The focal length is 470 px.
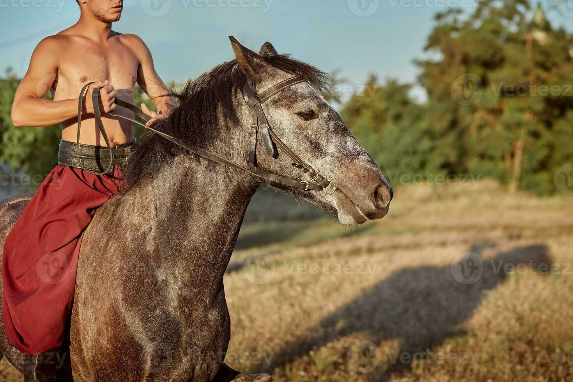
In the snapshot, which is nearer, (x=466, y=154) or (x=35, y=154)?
(x=35, y=154)

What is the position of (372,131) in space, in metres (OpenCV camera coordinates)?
(7.06, -4.89, 38.09)

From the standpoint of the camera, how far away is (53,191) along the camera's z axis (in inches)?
121

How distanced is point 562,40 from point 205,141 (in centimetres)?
3788

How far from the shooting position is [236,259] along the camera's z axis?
1364cm

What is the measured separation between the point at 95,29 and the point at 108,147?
0.90 meters

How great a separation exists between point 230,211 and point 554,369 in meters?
5.19

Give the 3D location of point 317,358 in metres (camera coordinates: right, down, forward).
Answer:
(0.42, 2.22, 6.19)

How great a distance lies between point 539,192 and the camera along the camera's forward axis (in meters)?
32.6

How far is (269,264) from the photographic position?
12.3 metres

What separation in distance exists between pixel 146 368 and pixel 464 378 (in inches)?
178

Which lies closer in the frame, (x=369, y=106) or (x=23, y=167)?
(x=23, y=167)

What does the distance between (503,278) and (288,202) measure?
64.5ft

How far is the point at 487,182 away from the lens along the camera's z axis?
105ft

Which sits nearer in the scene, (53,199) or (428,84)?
(53,199)

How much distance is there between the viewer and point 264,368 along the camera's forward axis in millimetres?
6164

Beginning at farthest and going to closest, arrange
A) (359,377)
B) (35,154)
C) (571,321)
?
(35,154), (571,321), (359,377)

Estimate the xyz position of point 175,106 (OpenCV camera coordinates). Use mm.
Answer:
(-813, -619, 3404)

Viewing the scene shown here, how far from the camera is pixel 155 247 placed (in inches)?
112

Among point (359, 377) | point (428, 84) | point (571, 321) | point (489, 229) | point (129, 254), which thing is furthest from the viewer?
point (428, 84)

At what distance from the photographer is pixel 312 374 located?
19.4ft

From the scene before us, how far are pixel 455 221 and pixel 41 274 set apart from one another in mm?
20475

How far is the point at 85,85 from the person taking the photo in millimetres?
2855
